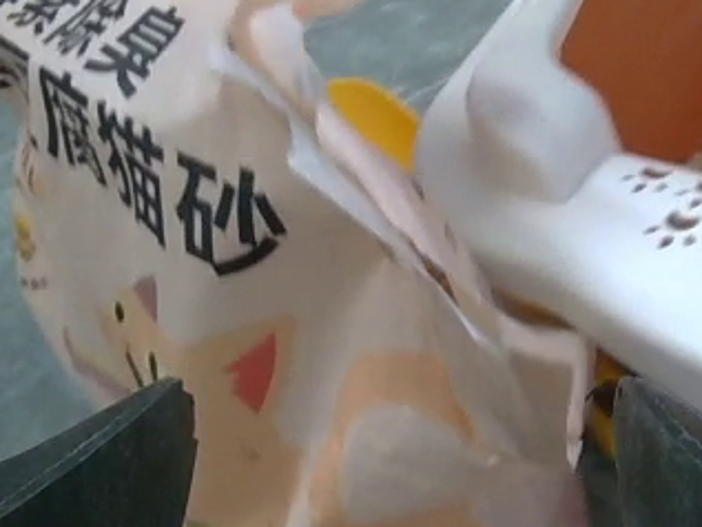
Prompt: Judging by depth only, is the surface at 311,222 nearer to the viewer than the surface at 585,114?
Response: Yep.

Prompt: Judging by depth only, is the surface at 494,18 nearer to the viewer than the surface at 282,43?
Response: Nope.

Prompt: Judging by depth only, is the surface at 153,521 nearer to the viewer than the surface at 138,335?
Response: Yep.

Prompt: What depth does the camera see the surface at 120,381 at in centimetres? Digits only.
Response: 26.1

